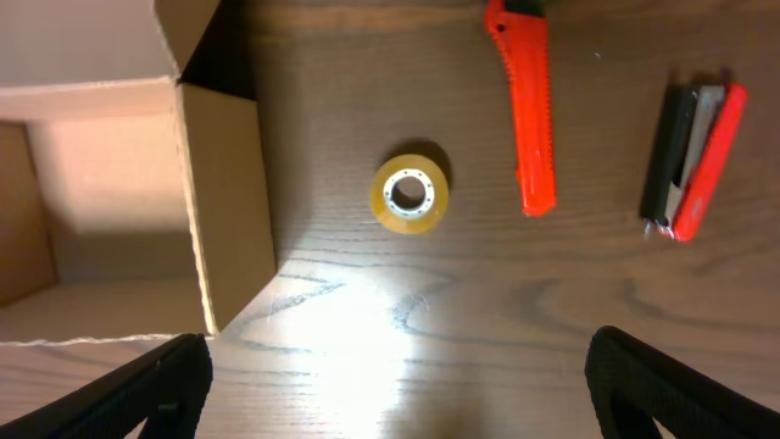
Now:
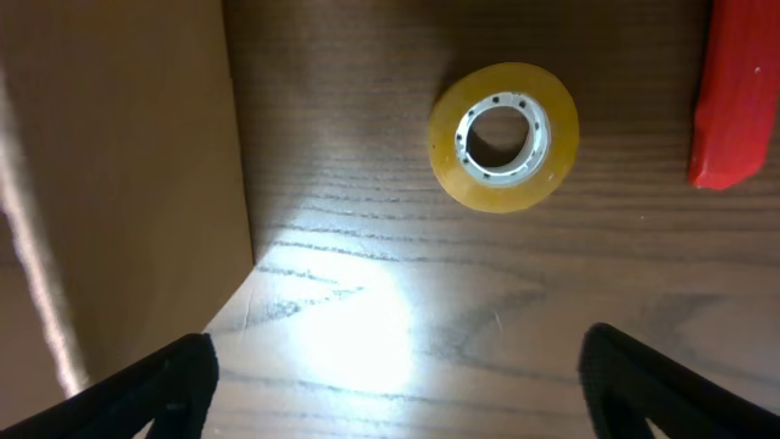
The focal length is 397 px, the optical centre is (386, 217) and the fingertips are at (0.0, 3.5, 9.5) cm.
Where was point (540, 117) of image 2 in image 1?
[429, 181]
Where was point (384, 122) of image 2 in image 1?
[348, 187]
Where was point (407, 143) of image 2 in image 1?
[362, 197]
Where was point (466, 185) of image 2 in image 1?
[392, 219]
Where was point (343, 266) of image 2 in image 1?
[329, 271]
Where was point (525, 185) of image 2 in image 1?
[424, 218]
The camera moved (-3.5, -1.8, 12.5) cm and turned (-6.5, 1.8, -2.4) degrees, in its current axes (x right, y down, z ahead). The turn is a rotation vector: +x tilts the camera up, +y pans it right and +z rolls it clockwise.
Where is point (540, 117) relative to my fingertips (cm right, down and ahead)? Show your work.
In image 1: (429, 181)
Lens distortion: small
Corrected for the turn = (429, 181) rotated by (6.5, -1.8, 2.4) degrees = (419, 137)
Shift in x = 419 − 540 = -121 px
Pixels from centre = 419 − 386 = 33 px
Depth = (focal length × move right − pixels from centre × move ahead) ÷ shift = (397 × (-3.5) − 33 × 12.5) ÷ (-121) = (-1389.5 − 412.5) ÷ (-121) = -1802 ÷ (-121) = 14.9 cm
Right of the camera = (x − centre x) × depth ÷ focal length = (540 − 386) × 14.9 ÷ 397 = 5.8 cm
Down from the camera = (y − centre y) × depth ÷ focal length = (117 − 217) × 14.9 ÷ 397 = -3.8 cm
Offset = (right, down, depth) − fingertips = (5.8, -3.8, 14.9) − (0.0, 3.5, 9.5) = (5.8, -7.3, 5.4) cm
If I closed now, would that point be between the fingertips? no
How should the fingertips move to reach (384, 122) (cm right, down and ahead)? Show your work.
In image 1: (348, 187)
Lens distortion: small
Corrected for the turn = (348, 187) rotated by (6.5, -1.8, 2.4) degrees = (337, 139)
Shift in x = 337 − 384 = -47 px
Pixels from centre = 337 − 386 = -49 px
Depth = (focal length × move right − pixels from centre × move ahead) ÷ shift = (397 × (-3.5) − (-49) × 12.5) ÷ (-47) = (-1389.5 − (-612.5)) ÷ (-47) = -777 ÷ (-47) = 16.5 cm
Right of the camera = (x − centre x) × depth ÷ focal length = (384 − 386) × 16.5 ÷ 397 = -0.1 cm
Down from the camera = (y − centre y) × depth ÷ focal length = (122 − 217) × 16.5 ÷ 397 = -3.9 cm
Offset = (right, down, depth) − fingertips = (-0.1, -3.9, 16.5) − (0.0, 3.5, 9.5) = (-0.1, -7.4, 7.0) cm
If I closed now, would that point be between the fingertips? no
